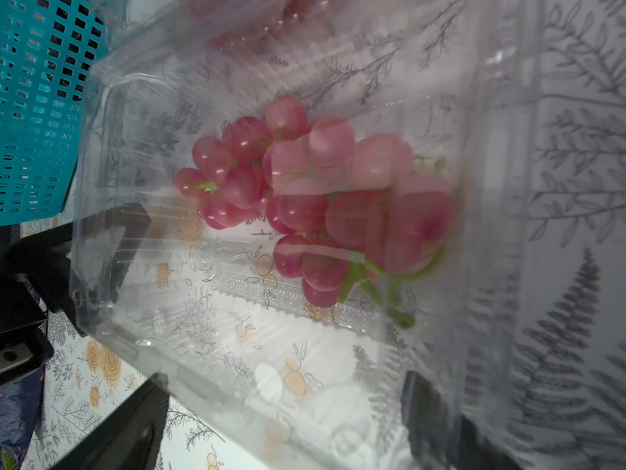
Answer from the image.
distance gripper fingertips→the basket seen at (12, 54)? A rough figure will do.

Around 13in

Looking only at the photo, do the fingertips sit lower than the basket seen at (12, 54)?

Yes

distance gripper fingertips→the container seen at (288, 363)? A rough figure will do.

Around 2in

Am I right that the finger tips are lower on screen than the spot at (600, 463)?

No

